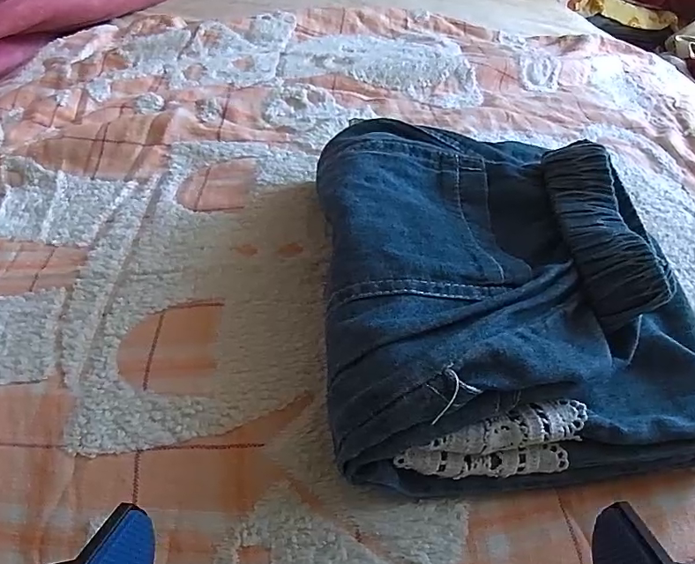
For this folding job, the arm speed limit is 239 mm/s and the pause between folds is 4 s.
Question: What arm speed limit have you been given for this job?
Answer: The arm speed limit is 239 mm/s.

Question: Could you estimate how far the point at column 312, row 261 is from the camera? (Unit: cm)
Answer: 27.0

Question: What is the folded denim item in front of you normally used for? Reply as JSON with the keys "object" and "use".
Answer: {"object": "folded denim garment", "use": "being worn as clothing"}

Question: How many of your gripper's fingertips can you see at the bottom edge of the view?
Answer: Two gripper fingertips are visible.

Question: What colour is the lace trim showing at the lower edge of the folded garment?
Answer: The lace trim is white.

